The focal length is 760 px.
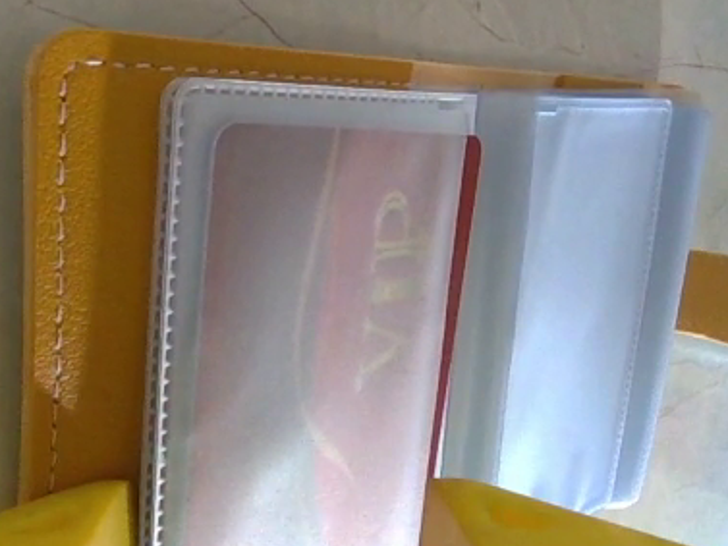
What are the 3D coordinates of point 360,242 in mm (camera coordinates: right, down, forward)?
(-1, -4, 104)

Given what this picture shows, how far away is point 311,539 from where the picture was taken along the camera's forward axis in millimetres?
112

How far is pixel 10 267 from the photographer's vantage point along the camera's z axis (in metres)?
0.079

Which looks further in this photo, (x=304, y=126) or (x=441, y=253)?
(x=441, y=253)

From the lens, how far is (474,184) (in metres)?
0.122

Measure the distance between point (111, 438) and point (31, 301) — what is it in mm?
19

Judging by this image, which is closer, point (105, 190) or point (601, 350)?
point (105, 190)

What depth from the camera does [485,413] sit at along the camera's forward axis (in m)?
0.138

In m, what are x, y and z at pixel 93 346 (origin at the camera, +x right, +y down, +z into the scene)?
(-0.030, 0.008, 0.081)

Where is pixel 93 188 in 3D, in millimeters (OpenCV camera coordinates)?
(-28, -9, 76)

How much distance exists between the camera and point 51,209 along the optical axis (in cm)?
7.4

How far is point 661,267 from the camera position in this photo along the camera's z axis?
0.570 ft

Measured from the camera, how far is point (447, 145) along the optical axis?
0.373 feet

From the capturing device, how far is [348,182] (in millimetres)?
100

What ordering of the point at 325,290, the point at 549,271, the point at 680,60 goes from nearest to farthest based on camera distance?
the point at 325,290
the point at 549,271
the point at 680,60

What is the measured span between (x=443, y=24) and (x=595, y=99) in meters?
0.035

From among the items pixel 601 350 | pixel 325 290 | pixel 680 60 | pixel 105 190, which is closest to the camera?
pixel 105 190

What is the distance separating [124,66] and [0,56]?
0.013 metres

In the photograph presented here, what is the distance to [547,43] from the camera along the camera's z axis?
14.6 cm

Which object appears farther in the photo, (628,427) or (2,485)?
(628,427)

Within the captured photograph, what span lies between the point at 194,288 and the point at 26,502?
0.030 m

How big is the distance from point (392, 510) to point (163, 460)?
50 mm

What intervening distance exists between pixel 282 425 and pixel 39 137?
1.96 inches
